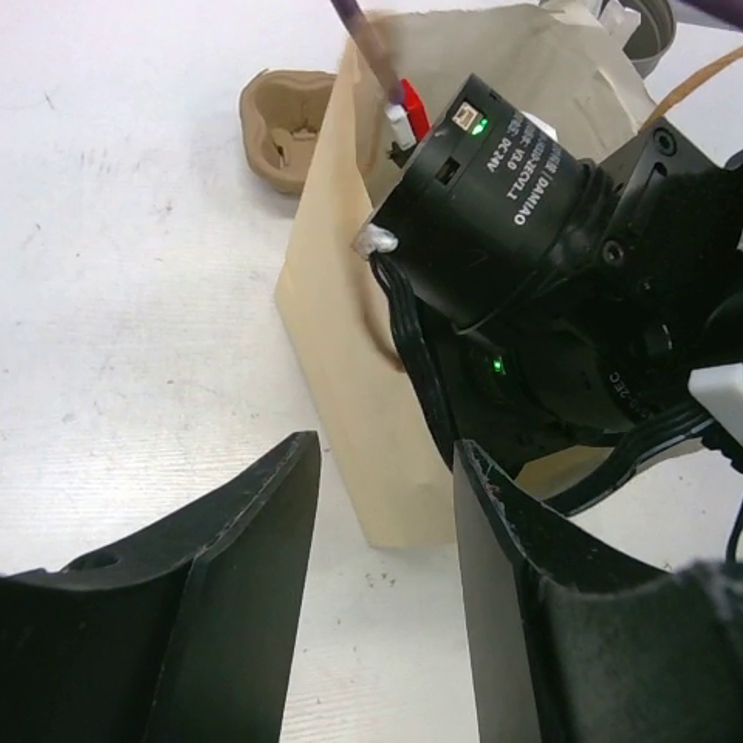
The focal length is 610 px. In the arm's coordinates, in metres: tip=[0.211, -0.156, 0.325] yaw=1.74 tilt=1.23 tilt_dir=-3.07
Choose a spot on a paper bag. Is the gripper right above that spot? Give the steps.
Paper bag: at (547, 58)
Where the gripper would land: (289, 539)
Error right in the picture ≈ 0.078 m
Error up in the picture ≈ 0.188 m
Picture right, in the arm's axes = (cos(yaw), sin(yaw)) = (cos(1.74), sin(1.74)) = (-0.168, 0.986)
Picture up, in the arm's axes = (-sin(yaw), cos(yaw)) = (-0.986, -0.168)
Move = error right × picture right + error up × picture up = 0.078 × (-0.168, 0.986) + 0.188 × (-0.986, -0.168) = (-0.198, 0.045) m
Target = tip + move = (0.211, -0.156) + (-0.198, 0.045) = (0.013, -0.111) m
Length of the move = √((-0.198)² + 0.045²) = 0.203 m
Lined up (within 0.02 m)? 0.203 ≥ 0.02, so no
